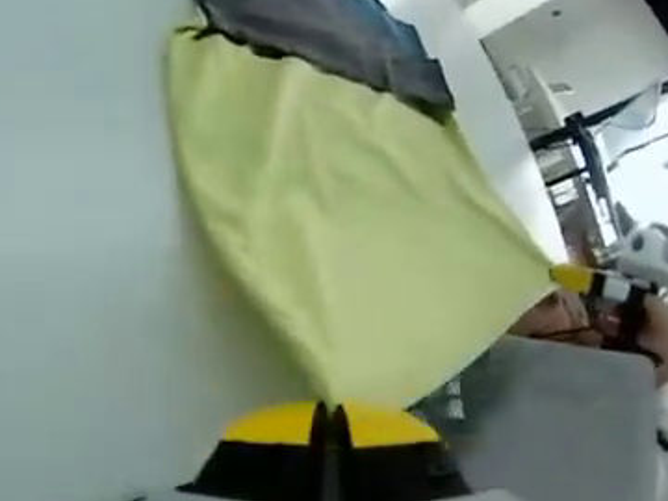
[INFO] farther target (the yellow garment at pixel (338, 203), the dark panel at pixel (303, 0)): dark panel
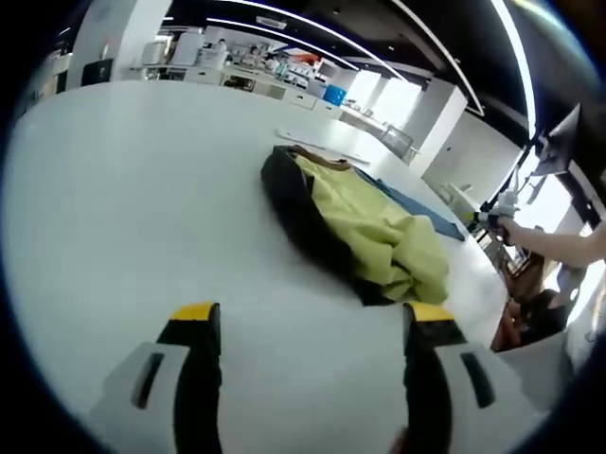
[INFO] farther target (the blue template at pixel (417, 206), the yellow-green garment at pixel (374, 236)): blue template
